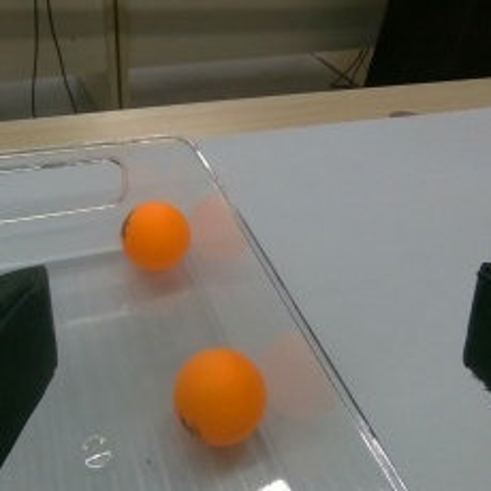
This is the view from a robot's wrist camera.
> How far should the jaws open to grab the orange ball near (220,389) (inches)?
1.5
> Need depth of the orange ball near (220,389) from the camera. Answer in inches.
7.3
